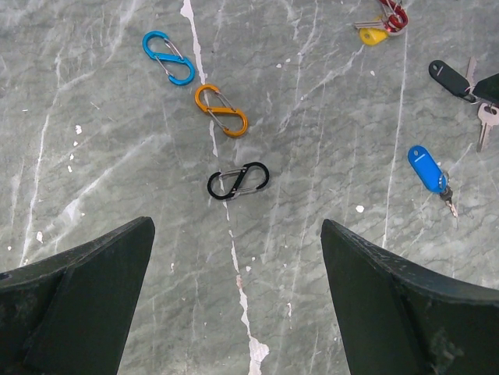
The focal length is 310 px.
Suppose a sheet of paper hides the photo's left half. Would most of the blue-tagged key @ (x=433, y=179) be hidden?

no

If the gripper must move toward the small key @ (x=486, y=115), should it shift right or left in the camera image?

right

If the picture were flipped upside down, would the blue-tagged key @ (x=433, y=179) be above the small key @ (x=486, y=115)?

yes

